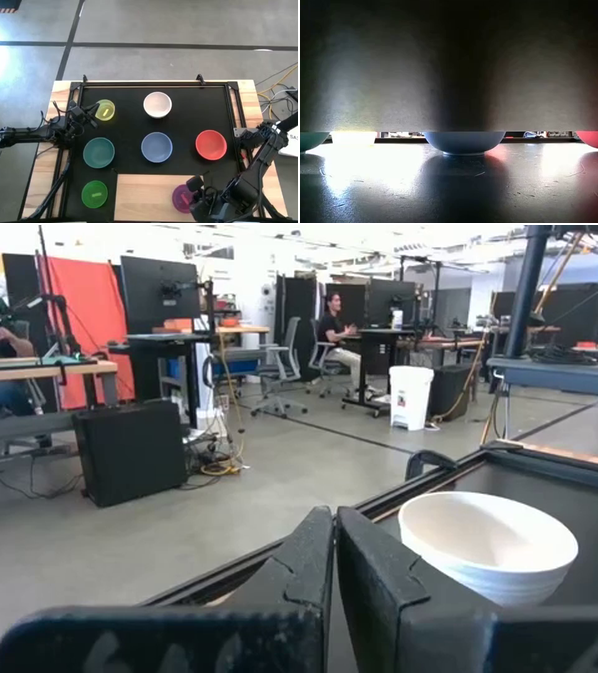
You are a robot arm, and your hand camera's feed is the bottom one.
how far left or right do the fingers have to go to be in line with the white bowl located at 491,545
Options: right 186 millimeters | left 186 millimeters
right 186 millimeters
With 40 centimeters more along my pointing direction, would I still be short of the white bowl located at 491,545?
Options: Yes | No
No
